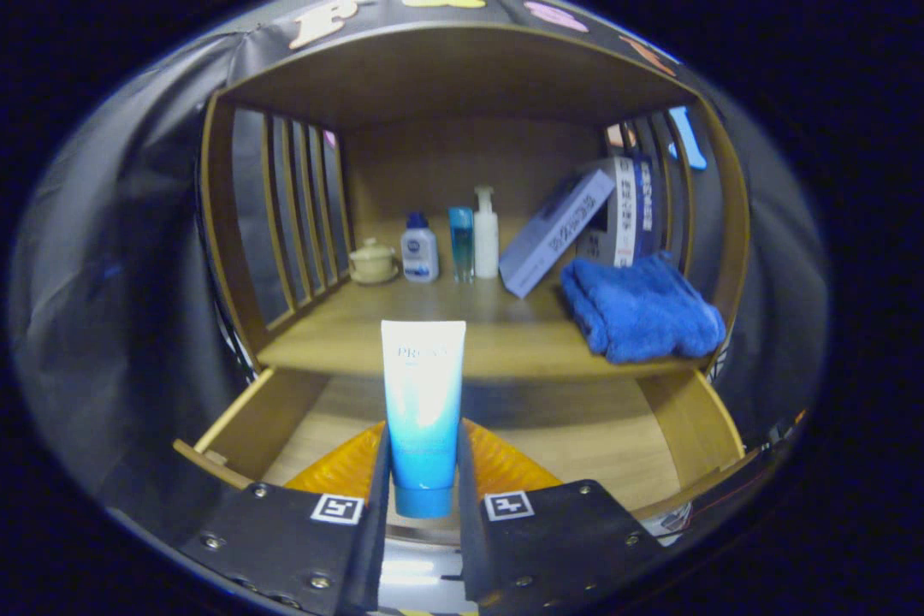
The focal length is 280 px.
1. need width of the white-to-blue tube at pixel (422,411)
33 millimetres.
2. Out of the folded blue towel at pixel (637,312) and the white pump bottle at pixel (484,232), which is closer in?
The folded blue towel.
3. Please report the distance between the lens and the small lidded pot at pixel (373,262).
467 millimetres.
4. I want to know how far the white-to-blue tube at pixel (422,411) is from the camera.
118 millimetres.
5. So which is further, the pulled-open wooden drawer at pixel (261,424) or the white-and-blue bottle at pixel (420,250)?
The white-and-blue bottle.
